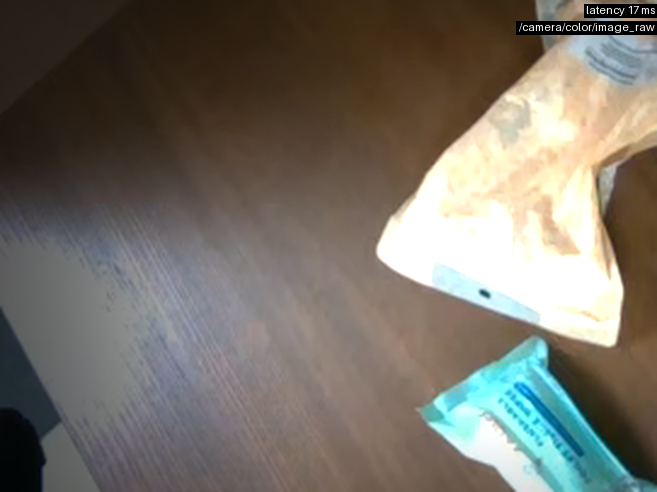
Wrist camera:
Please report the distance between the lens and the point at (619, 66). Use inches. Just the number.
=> 16.7
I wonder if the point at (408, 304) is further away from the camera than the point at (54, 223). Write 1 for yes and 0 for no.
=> 0
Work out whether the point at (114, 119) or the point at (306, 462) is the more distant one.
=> point at (114, 119)
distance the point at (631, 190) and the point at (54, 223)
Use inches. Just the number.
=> 15.5
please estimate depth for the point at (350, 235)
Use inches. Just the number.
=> 19.7
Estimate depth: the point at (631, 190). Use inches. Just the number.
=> 17.1
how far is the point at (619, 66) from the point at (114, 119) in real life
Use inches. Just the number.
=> 13.9
